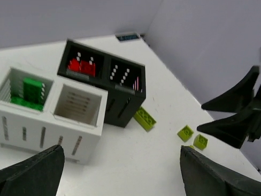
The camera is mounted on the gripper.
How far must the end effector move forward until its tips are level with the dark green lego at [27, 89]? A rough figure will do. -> ~22 cm
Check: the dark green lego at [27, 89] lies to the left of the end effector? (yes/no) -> Yes
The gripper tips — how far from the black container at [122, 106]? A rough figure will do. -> ~33 cm
